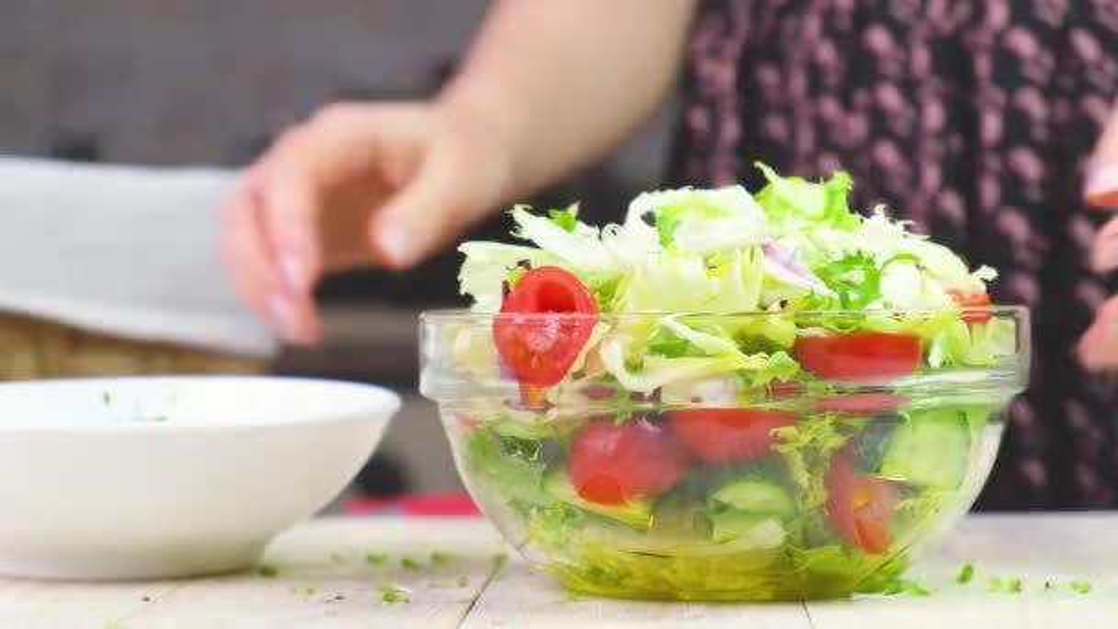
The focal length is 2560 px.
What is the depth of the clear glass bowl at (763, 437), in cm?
86.0
